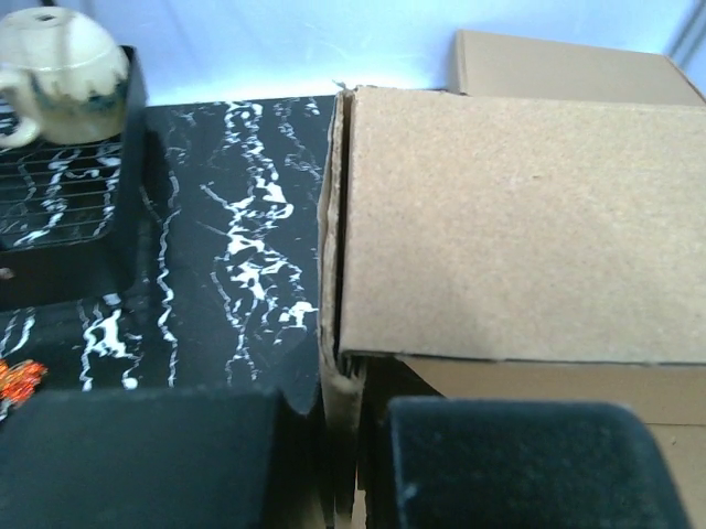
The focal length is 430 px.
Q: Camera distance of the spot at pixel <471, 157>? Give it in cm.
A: About 7.2 cm
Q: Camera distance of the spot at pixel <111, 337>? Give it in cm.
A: About 28.2 cm
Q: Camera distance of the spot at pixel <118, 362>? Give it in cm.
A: About 27.1 cm
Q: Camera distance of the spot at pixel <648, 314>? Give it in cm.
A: About 5.7 cm
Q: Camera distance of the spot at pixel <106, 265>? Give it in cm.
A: About 26.3 cm
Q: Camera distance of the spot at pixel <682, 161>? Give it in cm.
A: About 7.4 cm
